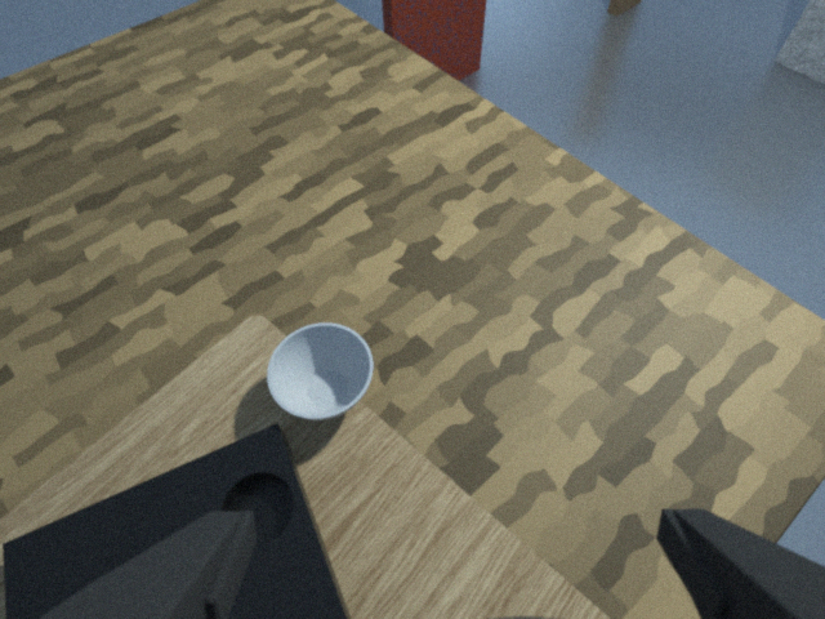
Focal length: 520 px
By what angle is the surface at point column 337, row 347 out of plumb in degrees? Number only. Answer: 32
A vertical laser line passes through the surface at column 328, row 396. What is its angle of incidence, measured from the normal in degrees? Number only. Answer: 0
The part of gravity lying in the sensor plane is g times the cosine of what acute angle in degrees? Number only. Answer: 57
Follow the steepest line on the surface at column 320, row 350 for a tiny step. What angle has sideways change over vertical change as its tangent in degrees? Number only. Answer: 34
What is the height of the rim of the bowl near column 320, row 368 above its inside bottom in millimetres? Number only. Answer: 41
